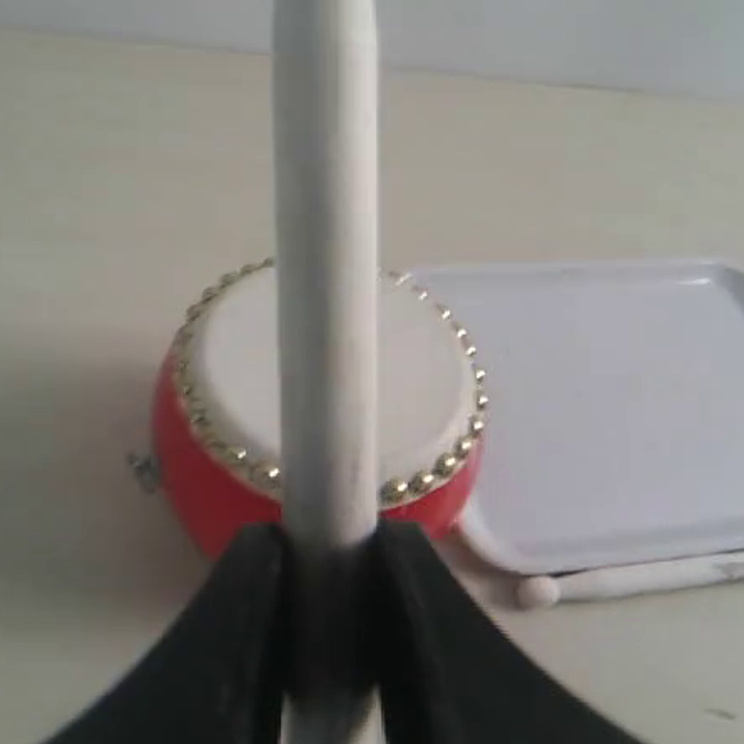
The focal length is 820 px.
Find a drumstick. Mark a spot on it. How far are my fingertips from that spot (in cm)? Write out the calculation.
Where the fingertips would meet: at (331, 583), depth ≈ 12.0 cm
Drumstick: at (325, 79), depth ≈ 10.0 cm
Ahead = object depth − fingertip depth = 10.0 − 12.0 = -2.0 cm
Right of the fingertips ≈ -0.1 cm
Down from the fingertips ≈ -6.7 cm
Straight-line distance = √(ahead² + right² + down²) = √((-2.0)² + (-0.1)² + (-6.7)²) = 7.0 cm
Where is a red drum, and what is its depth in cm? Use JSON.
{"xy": [216, 427], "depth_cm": 29.0}
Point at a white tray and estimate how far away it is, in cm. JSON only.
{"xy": [666, 422], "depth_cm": 45.8}
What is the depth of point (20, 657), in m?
0.332
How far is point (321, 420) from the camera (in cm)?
10.9
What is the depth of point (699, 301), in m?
0.524
